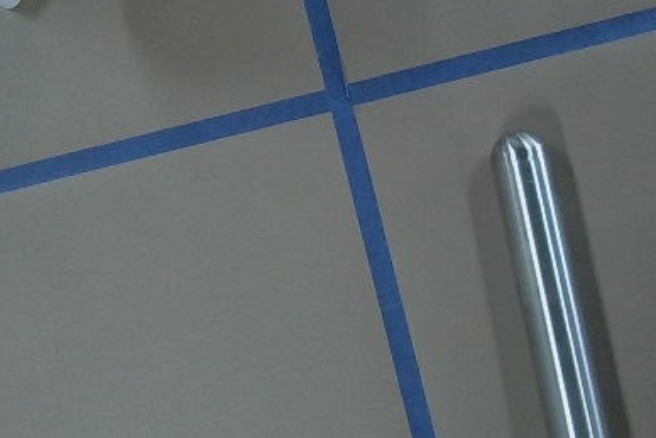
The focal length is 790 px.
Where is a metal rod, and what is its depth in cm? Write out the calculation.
Pixel: (575, 423)
Edge pixels: (534, 360), (587, 349)
Apparent span = sqrt((587 - 534)^2 + (360 - 349)^2) = 54 px
Real span ≈ 2.2 cm
Distance from the camera = focal length * real span / apparent span = 790 * 2.2 / 54 = 32.2 cm
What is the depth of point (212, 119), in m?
0.341
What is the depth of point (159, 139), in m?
0.341
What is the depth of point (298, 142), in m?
0.341
